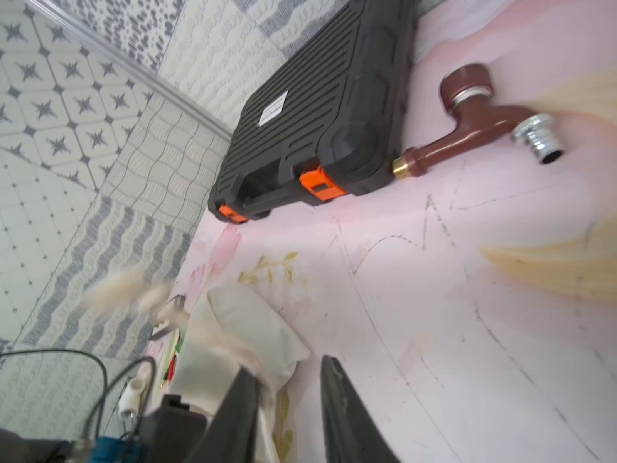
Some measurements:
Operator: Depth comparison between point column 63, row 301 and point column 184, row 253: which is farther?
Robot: Point column 184, row 253.
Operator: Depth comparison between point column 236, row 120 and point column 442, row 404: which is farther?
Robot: Point column 236, row 120.
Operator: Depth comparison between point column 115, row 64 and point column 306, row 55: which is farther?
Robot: Point column 115, row 64.
